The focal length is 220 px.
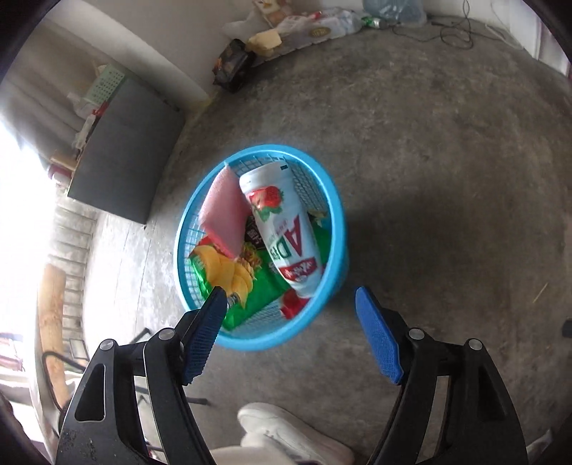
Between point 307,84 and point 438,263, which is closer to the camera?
point 438,263

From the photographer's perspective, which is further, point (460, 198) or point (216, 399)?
point (216, 399)

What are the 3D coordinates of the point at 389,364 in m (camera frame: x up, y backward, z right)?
(-0.048, -0.065, 0.036)

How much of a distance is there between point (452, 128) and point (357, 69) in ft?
1.19

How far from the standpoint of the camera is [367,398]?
1.083ft

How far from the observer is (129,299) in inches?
31.83

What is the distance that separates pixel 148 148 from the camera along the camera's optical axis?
769mm

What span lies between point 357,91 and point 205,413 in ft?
3.47

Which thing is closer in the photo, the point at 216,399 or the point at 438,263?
the point at 438,263

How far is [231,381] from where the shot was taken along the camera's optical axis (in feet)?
1.53

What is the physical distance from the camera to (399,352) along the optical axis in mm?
63

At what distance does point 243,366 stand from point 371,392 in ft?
1.02

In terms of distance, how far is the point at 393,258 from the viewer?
366 millimetres

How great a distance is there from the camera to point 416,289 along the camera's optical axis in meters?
0.33

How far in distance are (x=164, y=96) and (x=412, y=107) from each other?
108.7 centimetres

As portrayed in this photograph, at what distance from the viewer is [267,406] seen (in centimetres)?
37.3

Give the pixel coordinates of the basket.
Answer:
(336,229)

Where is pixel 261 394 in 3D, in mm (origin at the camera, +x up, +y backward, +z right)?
(-382, -420, -75)
